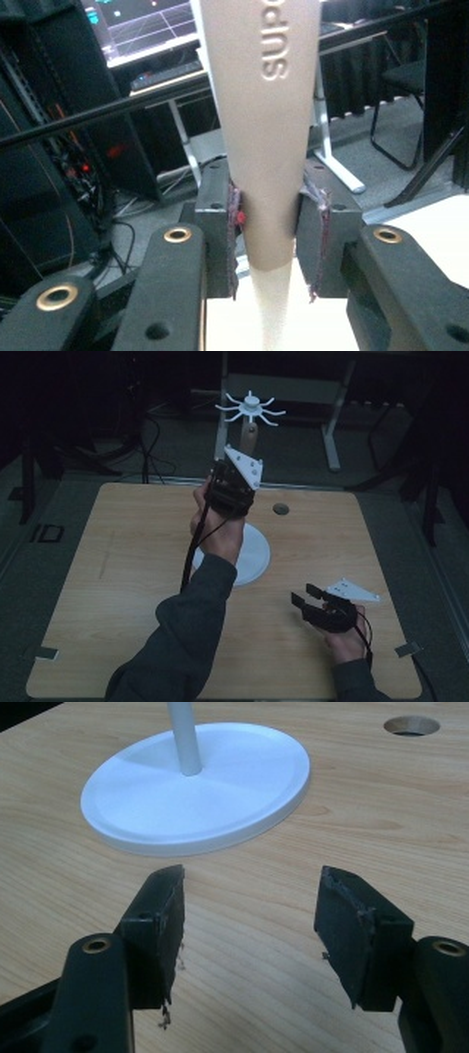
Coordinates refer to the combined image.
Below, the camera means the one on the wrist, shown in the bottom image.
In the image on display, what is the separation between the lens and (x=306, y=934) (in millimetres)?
175

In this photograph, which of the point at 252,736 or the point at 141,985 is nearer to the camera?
the point at 141,985

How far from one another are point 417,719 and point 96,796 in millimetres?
330

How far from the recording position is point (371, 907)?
0.255 feet

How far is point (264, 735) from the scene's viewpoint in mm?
327

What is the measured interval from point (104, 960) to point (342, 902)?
61 mm

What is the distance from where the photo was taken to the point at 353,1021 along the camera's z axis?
14.2 cm

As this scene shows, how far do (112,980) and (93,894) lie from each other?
0.173 m

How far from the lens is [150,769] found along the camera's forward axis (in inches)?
12.14

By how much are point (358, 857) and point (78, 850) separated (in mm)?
209

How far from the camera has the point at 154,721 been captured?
16.73 inches

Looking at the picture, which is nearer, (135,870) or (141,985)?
(141,985)

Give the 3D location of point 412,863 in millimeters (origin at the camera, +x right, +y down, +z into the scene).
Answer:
(110, -9, 201)

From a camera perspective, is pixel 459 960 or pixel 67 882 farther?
pixel 67 882

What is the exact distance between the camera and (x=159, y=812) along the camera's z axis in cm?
25.7

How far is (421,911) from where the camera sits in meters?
0.177

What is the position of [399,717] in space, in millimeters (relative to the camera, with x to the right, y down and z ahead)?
(173, -169, 342)
